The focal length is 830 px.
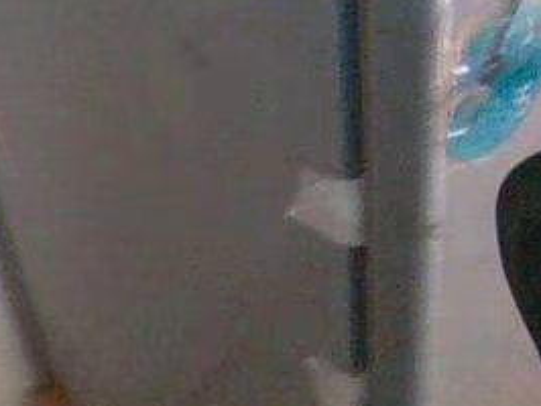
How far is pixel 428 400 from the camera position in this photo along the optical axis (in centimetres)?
43.0

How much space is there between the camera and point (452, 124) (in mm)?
341

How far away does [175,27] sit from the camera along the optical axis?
15.10 inches

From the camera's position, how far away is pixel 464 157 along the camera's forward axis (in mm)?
359

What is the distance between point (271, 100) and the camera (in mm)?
362

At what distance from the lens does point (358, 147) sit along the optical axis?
1.141ft

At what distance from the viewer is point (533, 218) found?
10.0 centimetres

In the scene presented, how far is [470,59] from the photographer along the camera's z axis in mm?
333

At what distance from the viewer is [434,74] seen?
0.318m
